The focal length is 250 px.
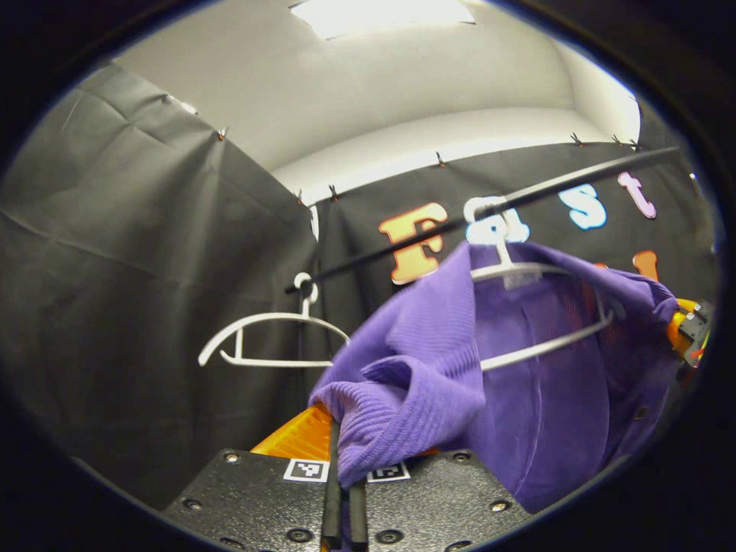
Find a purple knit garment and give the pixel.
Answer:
[441,359]

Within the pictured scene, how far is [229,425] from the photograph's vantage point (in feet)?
1.340

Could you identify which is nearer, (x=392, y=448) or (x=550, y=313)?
(x=392, y=448)

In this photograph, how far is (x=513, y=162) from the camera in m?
0.841

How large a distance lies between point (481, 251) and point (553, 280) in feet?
0.313

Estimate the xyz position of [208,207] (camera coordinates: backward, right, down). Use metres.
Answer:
(-0.552, -0.439, -0.221)

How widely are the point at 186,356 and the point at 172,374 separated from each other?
61 millimetres

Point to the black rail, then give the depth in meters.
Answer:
(547, 190), 0.203 meters

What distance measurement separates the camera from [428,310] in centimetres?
17.0

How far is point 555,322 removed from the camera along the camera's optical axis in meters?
0.201

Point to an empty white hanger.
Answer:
(276, 336)

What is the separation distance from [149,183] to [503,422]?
785 mm

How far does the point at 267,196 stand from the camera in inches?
32.92

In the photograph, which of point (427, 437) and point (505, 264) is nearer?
point (427, 437)

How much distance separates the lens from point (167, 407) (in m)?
0.292

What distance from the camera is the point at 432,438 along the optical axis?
79 millimetres

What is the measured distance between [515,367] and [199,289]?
61.6cm

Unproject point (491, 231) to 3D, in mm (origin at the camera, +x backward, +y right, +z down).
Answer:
(-765, 430, -176)

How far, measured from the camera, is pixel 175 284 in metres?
0.417
